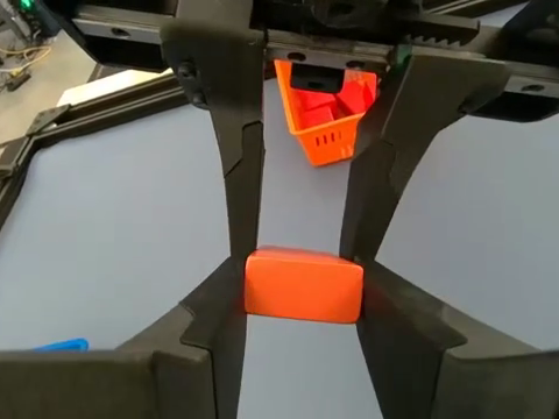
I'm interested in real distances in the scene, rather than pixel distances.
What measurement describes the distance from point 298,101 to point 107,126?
0.304 meters

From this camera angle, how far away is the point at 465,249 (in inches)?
11.15

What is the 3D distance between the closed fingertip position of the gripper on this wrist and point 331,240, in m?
0.213

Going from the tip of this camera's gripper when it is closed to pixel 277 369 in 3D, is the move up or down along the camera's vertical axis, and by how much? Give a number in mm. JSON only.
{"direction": "down", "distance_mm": 91}

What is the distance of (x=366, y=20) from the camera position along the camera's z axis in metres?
0.107

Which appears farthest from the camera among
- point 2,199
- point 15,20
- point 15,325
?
point 15,20

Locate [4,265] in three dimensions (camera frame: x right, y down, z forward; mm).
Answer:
(-307, 63, 406)

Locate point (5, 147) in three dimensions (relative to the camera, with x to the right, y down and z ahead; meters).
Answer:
(-1.965, -0.447, 2.615)

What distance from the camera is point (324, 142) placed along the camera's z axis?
1.148 ft

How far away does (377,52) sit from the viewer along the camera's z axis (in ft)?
0.381

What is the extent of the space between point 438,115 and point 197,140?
38.9cm

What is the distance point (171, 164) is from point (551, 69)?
0.394 meters

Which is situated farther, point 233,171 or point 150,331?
point 233,171

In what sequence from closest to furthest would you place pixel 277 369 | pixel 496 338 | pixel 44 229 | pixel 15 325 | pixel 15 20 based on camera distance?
pixel 496 338, pixel 277 369, pixel 15 325, pixel 44 229, pixel 15 20

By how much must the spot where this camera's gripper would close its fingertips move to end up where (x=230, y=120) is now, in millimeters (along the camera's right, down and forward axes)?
(-21, -46, 0)

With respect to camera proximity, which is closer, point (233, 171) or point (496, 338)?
point (496, 338)

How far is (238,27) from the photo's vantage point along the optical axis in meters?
0.100

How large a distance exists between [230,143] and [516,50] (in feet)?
0.290

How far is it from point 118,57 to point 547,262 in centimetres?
28.8

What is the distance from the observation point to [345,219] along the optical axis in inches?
5.04

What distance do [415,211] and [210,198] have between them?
0.199 metres

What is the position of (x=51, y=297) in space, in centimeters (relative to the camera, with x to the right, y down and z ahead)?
(-22.3, 8.6, 35.8)

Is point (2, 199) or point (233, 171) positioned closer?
point (233, 171)

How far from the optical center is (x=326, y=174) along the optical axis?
0.371 metres

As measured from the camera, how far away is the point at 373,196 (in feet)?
0.380

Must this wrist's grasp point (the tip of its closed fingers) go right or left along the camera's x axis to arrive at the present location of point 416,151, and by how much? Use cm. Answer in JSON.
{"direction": "right", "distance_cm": 3.5}

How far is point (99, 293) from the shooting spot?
34.5 cm
